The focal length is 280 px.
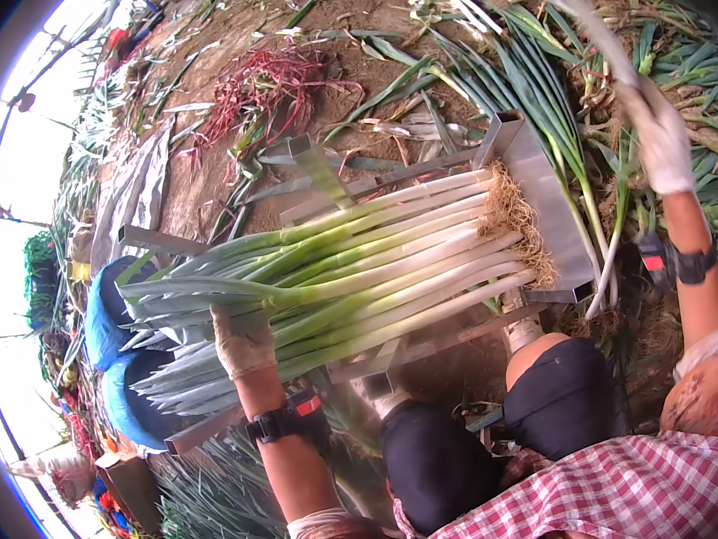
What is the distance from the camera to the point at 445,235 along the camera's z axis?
1.354 feet

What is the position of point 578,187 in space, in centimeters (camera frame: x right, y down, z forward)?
(55.2, -22.1, 52.0)

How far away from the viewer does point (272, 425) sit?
0.905 feet

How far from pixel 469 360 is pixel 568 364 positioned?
0.427m

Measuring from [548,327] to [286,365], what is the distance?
583mm

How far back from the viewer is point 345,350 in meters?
0.418

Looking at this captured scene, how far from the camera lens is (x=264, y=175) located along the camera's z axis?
725mm

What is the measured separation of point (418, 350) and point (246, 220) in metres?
0.573

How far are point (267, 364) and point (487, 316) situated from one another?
0.490m

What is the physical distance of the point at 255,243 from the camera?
1.529ft

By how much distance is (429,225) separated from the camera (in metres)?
0.424

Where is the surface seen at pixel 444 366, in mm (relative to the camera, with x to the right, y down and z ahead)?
(196, 226, 594)

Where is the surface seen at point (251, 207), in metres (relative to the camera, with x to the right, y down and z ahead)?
(-0.303, -0.175, 0.721)

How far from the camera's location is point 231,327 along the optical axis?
0.334m

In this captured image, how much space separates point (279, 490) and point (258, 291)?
251 millimetres

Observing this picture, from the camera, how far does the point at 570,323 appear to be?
20.78 inches

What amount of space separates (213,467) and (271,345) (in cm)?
85.3

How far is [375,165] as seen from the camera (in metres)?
0.658
